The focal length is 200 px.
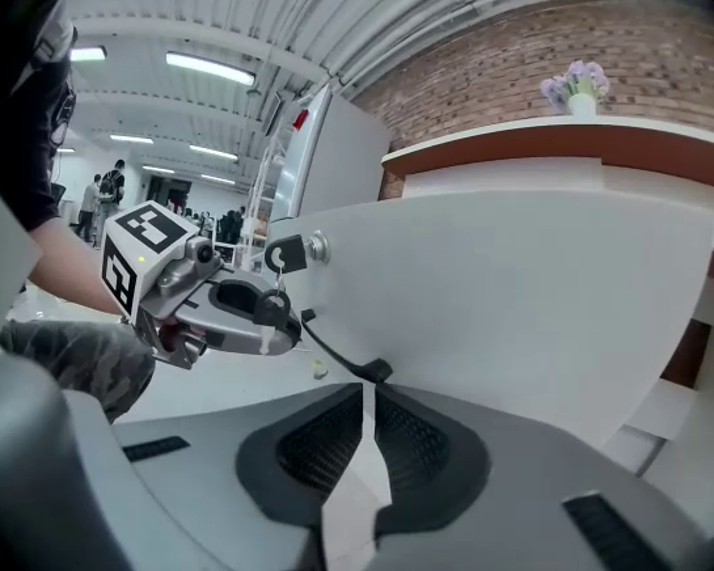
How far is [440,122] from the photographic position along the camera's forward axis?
959 mm

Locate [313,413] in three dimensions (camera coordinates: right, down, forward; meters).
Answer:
(-0.018, 0.052, 0.072)

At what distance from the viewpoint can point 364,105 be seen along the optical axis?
1715mm

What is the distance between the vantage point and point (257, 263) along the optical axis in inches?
86.40

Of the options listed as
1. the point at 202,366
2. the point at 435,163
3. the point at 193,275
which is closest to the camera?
the point at 193,275

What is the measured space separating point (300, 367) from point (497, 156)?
3.354 feet

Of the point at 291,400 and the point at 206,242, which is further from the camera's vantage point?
the point at 206,242

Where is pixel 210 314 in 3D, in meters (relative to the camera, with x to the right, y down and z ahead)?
(-0.125, 0.025, 0.148)

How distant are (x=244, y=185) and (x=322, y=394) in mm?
8410

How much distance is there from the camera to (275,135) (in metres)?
1.846

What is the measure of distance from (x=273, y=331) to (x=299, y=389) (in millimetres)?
717

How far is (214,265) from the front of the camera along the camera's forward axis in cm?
18.9

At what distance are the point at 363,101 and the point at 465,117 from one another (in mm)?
1548

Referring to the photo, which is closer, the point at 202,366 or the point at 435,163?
the point at 435,163

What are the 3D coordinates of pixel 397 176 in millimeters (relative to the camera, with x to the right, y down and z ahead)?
(83, -229, 379)

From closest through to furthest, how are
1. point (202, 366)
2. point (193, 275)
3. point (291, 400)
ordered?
point (291, 400) → point (193, 275) → point (202, 366)

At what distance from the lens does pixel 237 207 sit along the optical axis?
6.547 meters

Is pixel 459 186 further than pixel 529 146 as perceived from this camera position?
Yes

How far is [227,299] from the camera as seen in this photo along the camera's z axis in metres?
0.190

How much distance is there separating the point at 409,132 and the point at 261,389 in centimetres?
172.5

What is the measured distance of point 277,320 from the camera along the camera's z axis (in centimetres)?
17.4

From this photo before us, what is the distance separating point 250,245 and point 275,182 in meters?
1.199

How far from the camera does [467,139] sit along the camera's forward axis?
8.24 inches
